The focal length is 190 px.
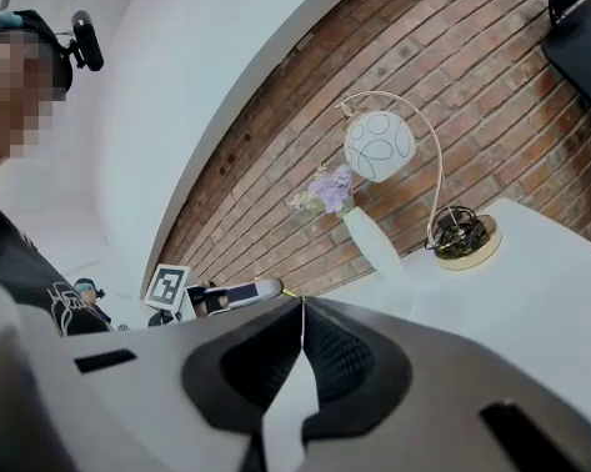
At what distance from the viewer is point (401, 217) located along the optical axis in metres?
0.48

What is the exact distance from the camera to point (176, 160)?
2.065ft

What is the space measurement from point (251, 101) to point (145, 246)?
46.58 inches

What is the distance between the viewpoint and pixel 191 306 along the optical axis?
0.22 meters

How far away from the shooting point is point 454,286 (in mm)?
292

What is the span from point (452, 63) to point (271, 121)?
56.2cm

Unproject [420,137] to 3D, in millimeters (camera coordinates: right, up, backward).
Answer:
(320, 240, -382)

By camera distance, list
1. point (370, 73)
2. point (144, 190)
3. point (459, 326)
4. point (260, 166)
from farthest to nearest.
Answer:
point (144, 190) > point (260, 166) > point (370, 73) > point (459, 326)

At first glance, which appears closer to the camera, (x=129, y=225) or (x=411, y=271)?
(x=411, y=271)

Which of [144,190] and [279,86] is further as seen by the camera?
[144,190]

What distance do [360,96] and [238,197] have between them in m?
0.57

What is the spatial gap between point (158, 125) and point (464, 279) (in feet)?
3.63

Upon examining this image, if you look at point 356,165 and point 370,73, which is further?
point 370,73

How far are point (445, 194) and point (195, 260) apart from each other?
49.15 inches

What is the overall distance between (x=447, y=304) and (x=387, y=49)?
0.61 metres

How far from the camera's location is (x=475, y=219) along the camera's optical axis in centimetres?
28.8

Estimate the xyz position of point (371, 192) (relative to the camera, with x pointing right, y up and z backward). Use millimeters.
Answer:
(215, 118, -497)

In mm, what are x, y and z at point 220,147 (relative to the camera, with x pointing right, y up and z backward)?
(-313, 353, -692)

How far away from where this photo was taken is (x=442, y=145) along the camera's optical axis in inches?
14.27

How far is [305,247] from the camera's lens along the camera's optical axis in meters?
0.68

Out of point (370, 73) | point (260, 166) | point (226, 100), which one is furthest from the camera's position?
point (260, 166)

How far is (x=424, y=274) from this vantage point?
15.35 inches

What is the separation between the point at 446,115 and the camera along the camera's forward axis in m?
0.33
